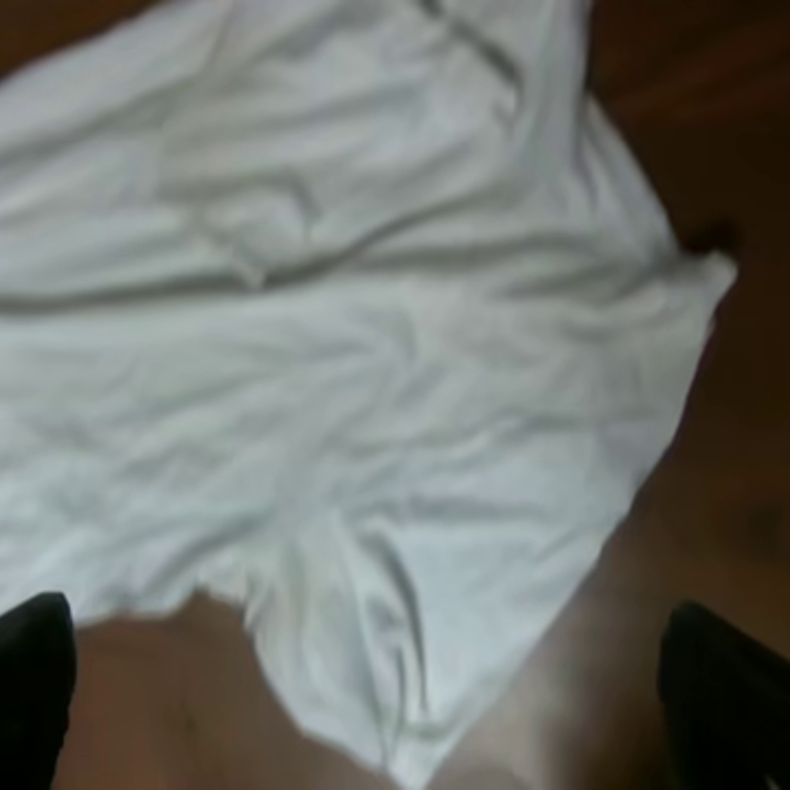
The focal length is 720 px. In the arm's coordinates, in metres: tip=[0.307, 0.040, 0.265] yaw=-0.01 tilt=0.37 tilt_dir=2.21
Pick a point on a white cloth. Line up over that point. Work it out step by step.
White cloth: at (229, 321)
Spot straight below the gripper: (495, 391)
Error right in the picture ≈ -0.141 m
Error up in the picture ≈ 0.033 m
Picture right, in the arm's axes = (cos(yaw), sin(yaw)) = (cos(-0.01), sin(-0.01)) = (1.000, -0.010)
Picture up, in the arm's axes = (-sin(yaw), cos(yaw)) = (0.010, 1.000)
Move = error right × picture right + error up × picture up = -0.141 × (1.000, -0.010) + 0.033 × (0.010, 1.000) = (-0.141, 0.034) m
New position = tip + move = (0.307, 0.040) + (-0.141, 0.034) = (0.166, 0.074) m
Distance to move = √((-0.141)² + 0.034²) = 0.145 m
Already lined up (within 0.02 m)? 0.145 ≥ 0.02, so no
